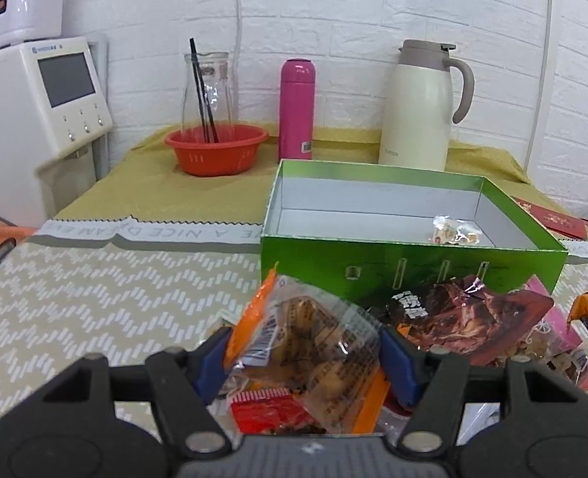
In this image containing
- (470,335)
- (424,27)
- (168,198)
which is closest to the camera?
(470,335)

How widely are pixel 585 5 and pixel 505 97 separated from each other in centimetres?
36.5

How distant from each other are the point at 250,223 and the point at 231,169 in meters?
0.191

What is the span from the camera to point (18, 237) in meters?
0.552

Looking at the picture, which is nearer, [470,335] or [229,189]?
[470,335]

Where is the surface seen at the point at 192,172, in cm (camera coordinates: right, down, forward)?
(-17.3, -11.3, 61.0)

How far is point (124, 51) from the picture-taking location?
25.75 inches

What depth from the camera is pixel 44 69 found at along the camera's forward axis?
1.593ft

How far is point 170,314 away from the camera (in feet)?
0.976

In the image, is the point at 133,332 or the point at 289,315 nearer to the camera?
the point at 289,315

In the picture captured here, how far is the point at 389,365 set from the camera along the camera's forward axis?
0.119 m

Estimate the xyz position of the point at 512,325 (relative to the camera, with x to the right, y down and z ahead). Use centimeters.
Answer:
(11.9, 4.7, 17.4)

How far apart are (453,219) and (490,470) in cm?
48.3

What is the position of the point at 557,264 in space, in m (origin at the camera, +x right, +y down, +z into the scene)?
(0.241, 0.023, 0.277)

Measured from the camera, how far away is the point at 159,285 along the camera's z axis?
332 mm

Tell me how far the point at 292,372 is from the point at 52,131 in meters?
0.597

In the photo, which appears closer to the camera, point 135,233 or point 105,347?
point 105,347

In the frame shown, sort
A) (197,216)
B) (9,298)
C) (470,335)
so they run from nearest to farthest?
1. (470,335)
2. (9,298)
3. (197,216)

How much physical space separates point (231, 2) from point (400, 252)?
2.033 ft

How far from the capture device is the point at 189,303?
0.312 meters

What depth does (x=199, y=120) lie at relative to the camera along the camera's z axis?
23.86 inches

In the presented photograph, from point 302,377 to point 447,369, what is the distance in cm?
6.3

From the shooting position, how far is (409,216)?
485 mm
